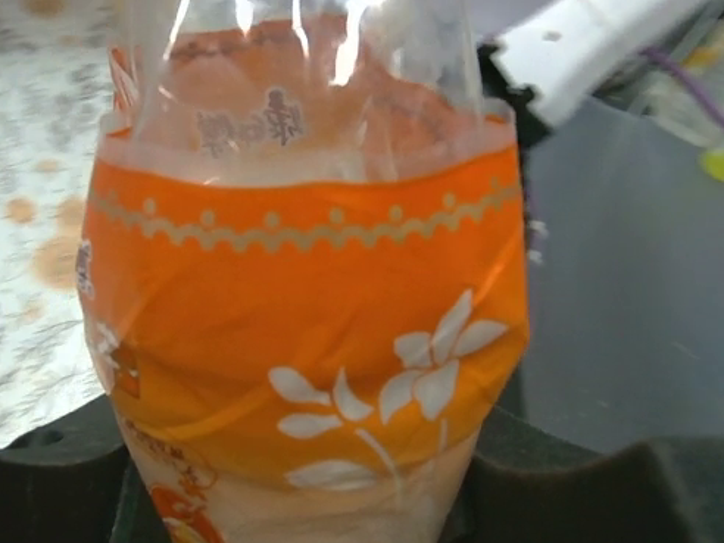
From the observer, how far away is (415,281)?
6.4 cm

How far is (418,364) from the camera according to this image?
67 millimetres

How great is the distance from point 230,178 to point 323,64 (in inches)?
0.73

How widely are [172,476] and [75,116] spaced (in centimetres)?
46.1

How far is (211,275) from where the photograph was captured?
0.06 m

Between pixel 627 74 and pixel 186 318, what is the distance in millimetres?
761

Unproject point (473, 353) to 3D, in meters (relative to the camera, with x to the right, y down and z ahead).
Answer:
(0.013, 0.010, 0.070)

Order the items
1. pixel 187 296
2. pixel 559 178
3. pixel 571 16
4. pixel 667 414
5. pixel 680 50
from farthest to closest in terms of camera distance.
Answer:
pixel 680 50 → pixel 559 178 → pixel 667 414 → pixel 571 16 → pixel 187 296

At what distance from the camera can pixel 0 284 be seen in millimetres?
364

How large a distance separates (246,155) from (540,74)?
0.38m

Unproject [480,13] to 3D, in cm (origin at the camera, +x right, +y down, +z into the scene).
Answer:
(14.1, -31.0, 70.3)

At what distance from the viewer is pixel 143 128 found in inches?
2.59

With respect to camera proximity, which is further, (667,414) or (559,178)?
(559,178)

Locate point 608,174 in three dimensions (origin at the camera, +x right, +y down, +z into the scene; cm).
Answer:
(26.9, -10.7, 65.7)

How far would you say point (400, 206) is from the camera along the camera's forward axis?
0.203 ft

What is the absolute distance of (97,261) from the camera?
2.61 inches

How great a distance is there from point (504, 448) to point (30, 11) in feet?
1.89

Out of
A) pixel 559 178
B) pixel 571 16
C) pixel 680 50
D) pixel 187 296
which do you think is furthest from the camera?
pixel 680 50

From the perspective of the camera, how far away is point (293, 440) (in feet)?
0.22

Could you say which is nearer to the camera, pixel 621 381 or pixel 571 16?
pixel 571 16

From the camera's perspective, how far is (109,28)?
514 millimetres

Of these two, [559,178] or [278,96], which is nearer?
[278,96]

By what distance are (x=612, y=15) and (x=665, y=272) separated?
314 mm
